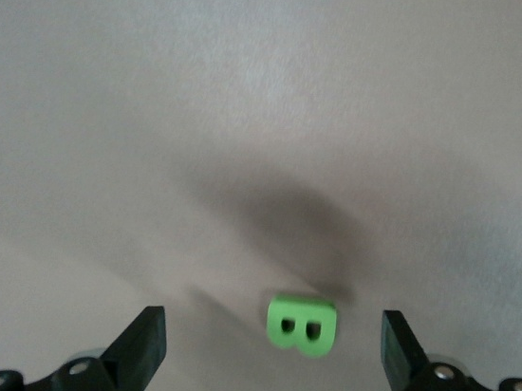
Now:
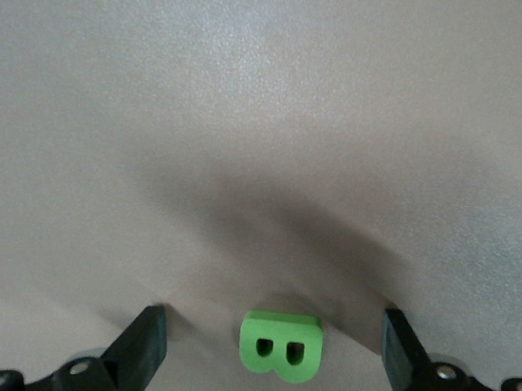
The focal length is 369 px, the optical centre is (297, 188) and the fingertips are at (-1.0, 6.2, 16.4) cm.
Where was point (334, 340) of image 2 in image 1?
[346, 320]
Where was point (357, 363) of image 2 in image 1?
[366, 341]
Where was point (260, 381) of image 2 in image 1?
[284, 356]
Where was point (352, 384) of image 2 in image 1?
[362, 359]
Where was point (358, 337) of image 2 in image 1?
[367, 318]
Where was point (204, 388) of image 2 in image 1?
[236, 360]
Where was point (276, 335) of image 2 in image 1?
[298, 316]
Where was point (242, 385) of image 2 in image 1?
[269, 358]
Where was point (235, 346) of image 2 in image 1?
[263, 326]
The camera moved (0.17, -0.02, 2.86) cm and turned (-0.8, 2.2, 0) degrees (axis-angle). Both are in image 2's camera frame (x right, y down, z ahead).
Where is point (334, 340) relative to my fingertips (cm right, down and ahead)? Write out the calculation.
In image 1: (346, 320)
Lens distortion: small
Without the rotation = (346, 320) rotated by (0.8, -2.2, 0) degrees = (331, 314)
Parallax in y = 314 - 340 = -26 px
Pixels from centre = 314 - 188 = 126 px
Depth = (focal length × move down - pixels from centre × move ahead) / parallax = (369 × (-0.02) - 126 × 2.86) / (-26) = (-7.38 - 360.36) / (-26) = -367.74 / (-26) = 14.1 cm
Right of the camera = (x - centre x) × depth / focal length = (334 - 297) × 14.1 / 369 = 1.4 cm
Down from the camera = (y - centre y) × depth / focal length = (340 - 188) × 14.1 / 369 = 5.8 cm
Offset = (right, down, depth) - fingertips = (1.4, 5.8, 14.1) - (-1.0, 6.2, 16.4) = (2.4, -0.4, -2.3) cm
If I closed now, would that point be between the fingertips? maybe
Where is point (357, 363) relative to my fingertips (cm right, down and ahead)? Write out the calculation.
In image 1: (366, 341)
Lens distortion: small
Without the rotation = (366, 341) rotated by (0.8, -2.2, 0) degrees = (351, 334)
Parallax in y = 334 - 363 = -29 px
Pixels from centre = 334 - 188 = 146 px
Depth = (focal length × move down - pixels from centre × move ahead) / parallax = (369 × (-0.02) - 146 × 2.86) / (-29) = (-7.38 - 417.56) / (-29) = -424.94 / (-29) = 14.7 cm
Right of the camera = (x - centre x) × depth / focal length = (357 - 297) × 14.7 / 369 = 2.4 cm
Down from the camera = (y - centre y) × depth / focal length = (363 - 188) × 14.7 / 369 = 7.0 cm
Offset = (right, down, depth) - fingertips = (2.4, 7.0, 14.7) - (-1.0, 6.2, 16.4) = (3.4, 0.8, -1.7) cm
If I closed now, would that point be between the fingertips? maybe
